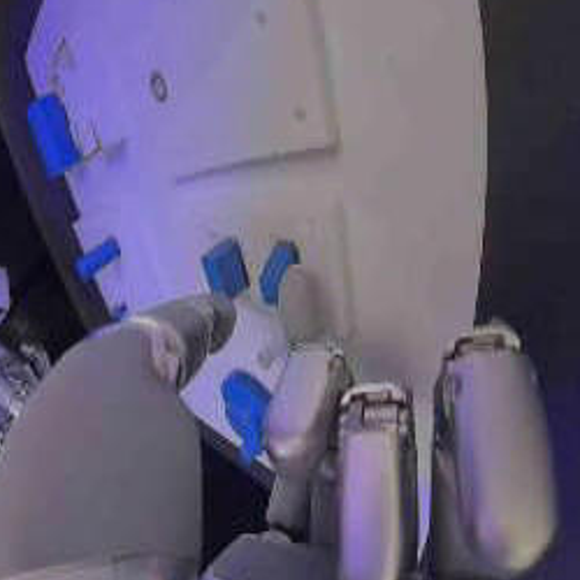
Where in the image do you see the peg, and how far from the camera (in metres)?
[249, 414], 0.222 metres

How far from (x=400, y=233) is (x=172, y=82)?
0.124 m

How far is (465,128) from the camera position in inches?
3.44

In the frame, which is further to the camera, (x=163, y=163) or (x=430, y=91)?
(x=163, y=163)

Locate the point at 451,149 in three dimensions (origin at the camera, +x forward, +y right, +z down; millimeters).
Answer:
(93, 51, -37)

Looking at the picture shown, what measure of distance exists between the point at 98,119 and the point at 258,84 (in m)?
0.139

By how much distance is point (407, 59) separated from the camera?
0.088 meters

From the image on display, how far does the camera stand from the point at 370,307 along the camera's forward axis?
13.8 centimetres

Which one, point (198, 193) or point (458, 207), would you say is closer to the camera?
point (458, 207)

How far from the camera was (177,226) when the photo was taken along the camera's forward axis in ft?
0.661

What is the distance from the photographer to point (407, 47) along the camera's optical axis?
0.087 meters

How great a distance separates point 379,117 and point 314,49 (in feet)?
0.095

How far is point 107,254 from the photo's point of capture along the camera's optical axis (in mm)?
254

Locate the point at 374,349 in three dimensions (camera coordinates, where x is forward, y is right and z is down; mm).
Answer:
(146, 40, 21)

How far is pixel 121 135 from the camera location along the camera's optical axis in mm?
195

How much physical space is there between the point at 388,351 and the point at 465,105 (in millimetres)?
88

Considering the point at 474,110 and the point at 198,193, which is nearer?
the point at 474,110

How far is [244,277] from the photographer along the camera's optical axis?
0.165 metres
